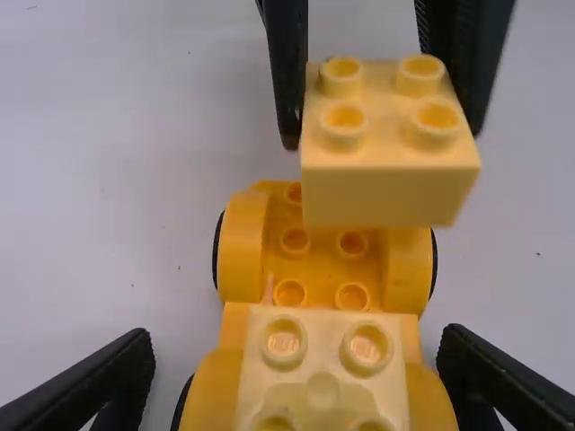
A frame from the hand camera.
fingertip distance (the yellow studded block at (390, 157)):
58 millimeters
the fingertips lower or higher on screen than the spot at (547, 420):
higher
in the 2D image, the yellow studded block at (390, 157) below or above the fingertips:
above
